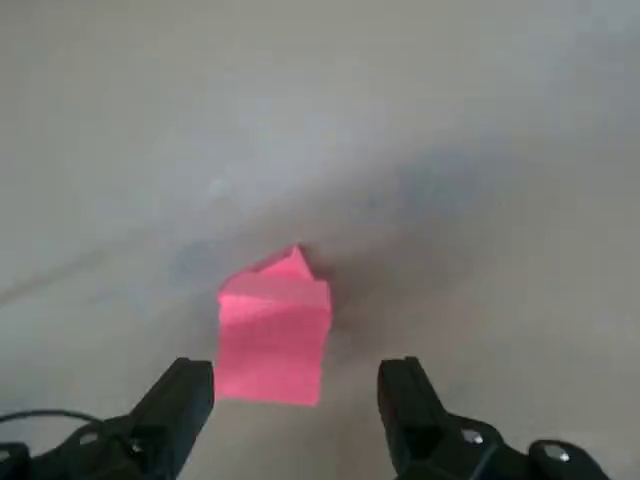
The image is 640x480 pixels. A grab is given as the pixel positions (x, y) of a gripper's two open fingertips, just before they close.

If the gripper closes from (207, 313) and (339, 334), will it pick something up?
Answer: Yes

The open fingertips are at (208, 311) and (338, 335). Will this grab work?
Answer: Yes

